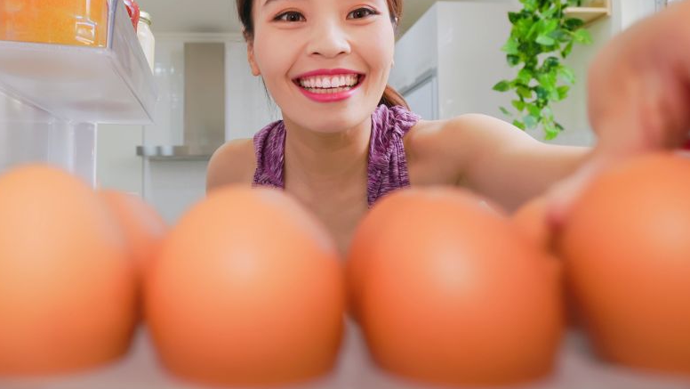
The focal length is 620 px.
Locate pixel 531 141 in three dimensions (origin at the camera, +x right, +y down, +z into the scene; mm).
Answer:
(315, -93, 1094)

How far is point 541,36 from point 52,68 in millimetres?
2308

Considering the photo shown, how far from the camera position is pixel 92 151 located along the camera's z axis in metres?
1.58

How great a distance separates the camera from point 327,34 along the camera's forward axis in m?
1.13

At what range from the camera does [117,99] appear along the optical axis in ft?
3.64

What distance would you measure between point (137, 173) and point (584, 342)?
4.99 m

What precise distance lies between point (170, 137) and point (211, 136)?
1.17ft

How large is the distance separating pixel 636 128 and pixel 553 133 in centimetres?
262

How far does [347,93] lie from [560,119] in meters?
2.26

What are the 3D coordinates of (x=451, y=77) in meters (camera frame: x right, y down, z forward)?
(0.56, -0.63, 3.37)

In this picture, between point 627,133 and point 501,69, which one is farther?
point 501,69

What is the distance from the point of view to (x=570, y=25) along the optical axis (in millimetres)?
2741

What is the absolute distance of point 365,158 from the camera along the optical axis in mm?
1441

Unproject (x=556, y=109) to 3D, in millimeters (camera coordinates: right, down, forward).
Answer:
(1040, -426, 3192)

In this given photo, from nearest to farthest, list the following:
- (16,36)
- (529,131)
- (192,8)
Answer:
(16,36)
(529,131)
(192,8)

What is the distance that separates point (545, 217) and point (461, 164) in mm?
1091

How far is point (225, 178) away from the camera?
5.48ft

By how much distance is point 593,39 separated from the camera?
9.84 ft

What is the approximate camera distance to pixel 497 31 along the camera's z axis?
347 centimetres

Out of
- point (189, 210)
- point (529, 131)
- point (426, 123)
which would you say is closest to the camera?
point (189, 210)

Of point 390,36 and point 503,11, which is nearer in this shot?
point 390,36

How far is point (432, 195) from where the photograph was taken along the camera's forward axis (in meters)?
0.21

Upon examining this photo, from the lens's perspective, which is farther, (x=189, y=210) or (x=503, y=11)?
(x=503, y=11)
